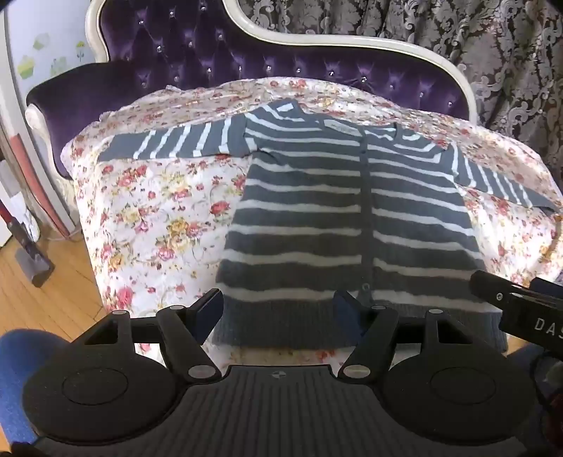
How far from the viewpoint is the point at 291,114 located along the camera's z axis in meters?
0.454

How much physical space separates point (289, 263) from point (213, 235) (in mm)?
98

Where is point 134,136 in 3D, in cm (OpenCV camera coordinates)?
(-27.6, -19.0, 42.3)

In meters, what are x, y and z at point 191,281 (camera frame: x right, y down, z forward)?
(-0.087, 0.047, 0.249)

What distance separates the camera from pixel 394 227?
0.277m

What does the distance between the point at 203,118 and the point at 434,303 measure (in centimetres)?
49.1

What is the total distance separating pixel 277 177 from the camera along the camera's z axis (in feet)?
1.103

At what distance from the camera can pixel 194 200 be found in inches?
13.09

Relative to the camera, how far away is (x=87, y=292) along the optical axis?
1.960 feet

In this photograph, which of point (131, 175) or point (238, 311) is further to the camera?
point (131, 175)

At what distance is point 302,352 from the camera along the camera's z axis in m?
0.195

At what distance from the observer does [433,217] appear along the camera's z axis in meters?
0.289

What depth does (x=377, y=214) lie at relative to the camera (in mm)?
288

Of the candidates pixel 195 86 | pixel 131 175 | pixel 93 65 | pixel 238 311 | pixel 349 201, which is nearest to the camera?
pixel 238 311

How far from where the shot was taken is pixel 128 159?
1.277ft

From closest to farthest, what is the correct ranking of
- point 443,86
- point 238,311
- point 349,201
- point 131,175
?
point 238,311 → point 349,201 → point 131,175 → point 443,86

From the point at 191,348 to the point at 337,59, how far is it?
78.1cm

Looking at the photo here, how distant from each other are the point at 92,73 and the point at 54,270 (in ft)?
2.079

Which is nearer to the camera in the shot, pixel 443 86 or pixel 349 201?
pixel 349 201

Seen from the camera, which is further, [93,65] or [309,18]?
[309,18]

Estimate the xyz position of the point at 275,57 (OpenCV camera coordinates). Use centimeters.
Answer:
(-0.8, -52.7, 64.7)

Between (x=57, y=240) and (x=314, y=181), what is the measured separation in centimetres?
96.2

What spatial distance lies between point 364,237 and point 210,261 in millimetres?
161
